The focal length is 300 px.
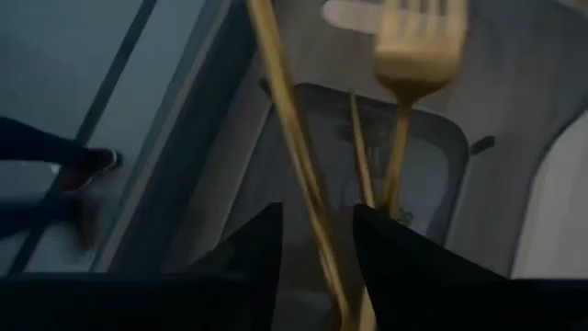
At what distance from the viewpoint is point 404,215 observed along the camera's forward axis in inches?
6.43

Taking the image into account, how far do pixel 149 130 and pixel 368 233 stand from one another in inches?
6.70

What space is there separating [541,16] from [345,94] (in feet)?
0.40

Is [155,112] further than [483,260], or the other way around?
[155,112]

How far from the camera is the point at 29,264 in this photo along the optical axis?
7.68 inches

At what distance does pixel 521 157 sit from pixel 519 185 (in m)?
0.01

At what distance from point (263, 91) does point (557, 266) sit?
0.608 feet

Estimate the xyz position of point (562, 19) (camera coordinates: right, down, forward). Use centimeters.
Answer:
(15.3, -8.5, 16.9)

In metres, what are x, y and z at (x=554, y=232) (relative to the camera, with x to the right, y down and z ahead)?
(0.131, 0.032, 0.149)

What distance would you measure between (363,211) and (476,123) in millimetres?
113

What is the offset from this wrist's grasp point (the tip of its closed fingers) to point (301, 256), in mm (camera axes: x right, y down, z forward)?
(-7, 30, 58)

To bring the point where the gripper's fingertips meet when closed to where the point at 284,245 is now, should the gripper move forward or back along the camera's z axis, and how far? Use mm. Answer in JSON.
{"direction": "forward", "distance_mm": 60}

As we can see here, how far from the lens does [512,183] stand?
157 millimetres

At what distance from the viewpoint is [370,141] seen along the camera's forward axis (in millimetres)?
172

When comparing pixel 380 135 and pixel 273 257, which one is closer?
pixel 273 257

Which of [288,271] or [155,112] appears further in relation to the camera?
[155,112]

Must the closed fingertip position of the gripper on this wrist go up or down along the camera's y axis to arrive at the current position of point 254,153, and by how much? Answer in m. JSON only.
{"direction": "up", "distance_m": 0.029}

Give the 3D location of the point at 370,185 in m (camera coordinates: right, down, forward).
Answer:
(0.042, 0.009, 0.167)

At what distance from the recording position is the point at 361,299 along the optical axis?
0.16m

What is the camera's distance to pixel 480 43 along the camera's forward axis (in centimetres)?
17.5

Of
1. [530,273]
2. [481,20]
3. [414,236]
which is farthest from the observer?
[481,20]

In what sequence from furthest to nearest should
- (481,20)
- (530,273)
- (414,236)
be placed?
(481,20)
(530,273)
(414,236)

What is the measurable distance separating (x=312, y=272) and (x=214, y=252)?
107mm

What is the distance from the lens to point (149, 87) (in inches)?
8.27

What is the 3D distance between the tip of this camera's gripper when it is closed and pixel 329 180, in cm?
6.4

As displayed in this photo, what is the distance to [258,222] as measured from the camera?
0.09 metres

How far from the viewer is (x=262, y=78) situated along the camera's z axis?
0.634 feet
